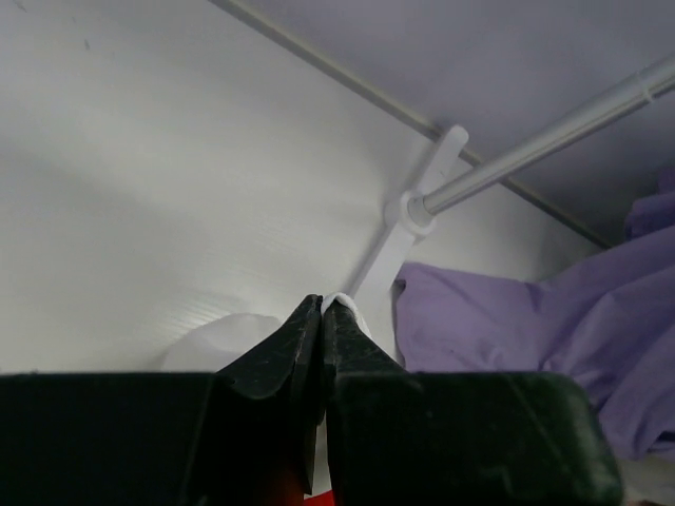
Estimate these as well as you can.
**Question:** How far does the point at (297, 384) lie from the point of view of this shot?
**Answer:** 3.3 in.

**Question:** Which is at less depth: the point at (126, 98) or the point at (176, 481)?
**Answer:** The point at (176, 481).

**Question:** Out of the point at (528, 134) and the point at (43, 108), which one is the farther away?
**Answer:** The point at (528, 134).

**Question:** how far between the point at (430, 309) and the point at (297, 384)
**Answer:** 14.7 in.

